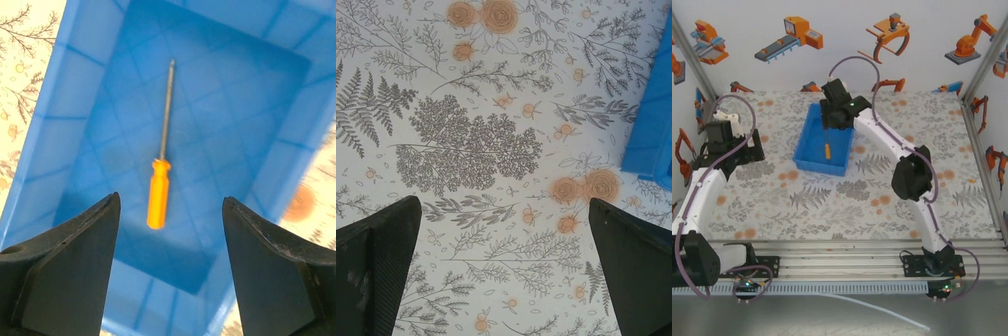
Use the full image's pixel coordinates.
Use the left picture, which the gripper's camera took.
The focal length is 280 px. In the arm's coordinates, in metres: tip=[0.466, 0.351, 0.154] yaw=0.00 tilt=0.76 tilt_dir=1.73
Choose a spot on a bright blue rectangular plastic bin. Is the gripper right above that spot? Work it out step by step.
Bright blue rectangular plastic bin: at (74, 91)
Spot straight below the gripper: (191, 170)
Offset right in the image ≈ -0.097 m
Offset up in the image ≈ 0.072 m
Image right, in the arm's axes = (cos(yaw), sin(yaw)) = (cos(0.00), sin(0.00)) = (1.000, 0.000)
Image up, in the arm's axes = (-sin(yaw), cos(yaw)) = (0.000, 1.000)
Move = offset right · image right + offset up · image up = -0.097 · (1.000, 0.000) + 0.072 · (0.000, 1.000) = (-0.097, 0.072) m
New position = tip + move = (0.466, 0.351) + (-0.097, 0.072) = (0.369, 0.423) m
Length of the move = √((-0.097)² + 0.072²) = 0.121 m
Lined up (within 0.02 m)? 0.121 ≥ 0.02, so no
